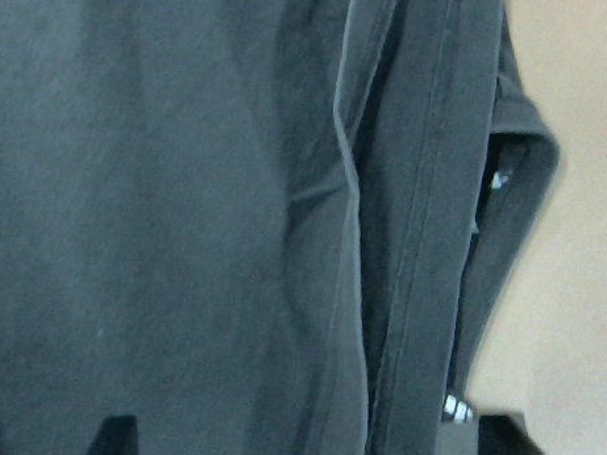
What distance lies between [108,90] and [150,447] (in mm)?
129

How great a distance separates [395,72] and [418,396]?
4.67 inches

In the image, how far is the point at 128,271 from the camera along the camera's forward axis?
0.703 ft

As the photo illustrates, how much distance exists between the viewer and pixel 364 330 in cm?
22.2

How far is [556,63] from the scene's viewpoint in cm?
25.5

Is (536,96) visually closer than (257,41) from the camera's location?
No

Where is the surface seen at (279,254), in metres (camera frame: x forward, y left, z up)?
(0.221, 0.009, -0.010)

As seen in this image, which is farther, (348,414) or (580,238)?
(580,238)

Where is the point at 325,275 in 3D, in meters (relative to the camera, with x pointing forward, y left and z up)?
(0.219, -0.008, -0.017)

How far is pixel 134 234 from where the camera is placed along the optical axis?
215 mm

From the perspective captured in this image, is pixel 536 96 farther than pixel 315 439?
Yes

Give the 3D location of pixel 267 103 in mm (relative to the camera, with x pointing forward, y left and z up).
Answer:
(223, 13, 46)

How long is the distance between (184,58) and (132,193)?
0.176 feet

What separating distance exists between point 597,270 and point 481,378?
62 mm

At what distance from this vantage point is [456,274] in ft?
0.741

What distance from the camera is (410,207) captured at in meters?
0.225

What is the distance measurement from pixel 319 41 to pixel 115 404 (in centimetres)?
15.1

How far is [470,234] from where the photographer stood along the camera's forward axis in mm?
230

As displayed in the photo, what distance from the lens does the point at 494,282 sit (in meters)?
0.235

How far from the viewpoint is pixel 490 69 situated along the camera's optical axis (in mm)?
233

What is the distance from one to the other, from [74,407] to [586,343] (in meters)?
0.189
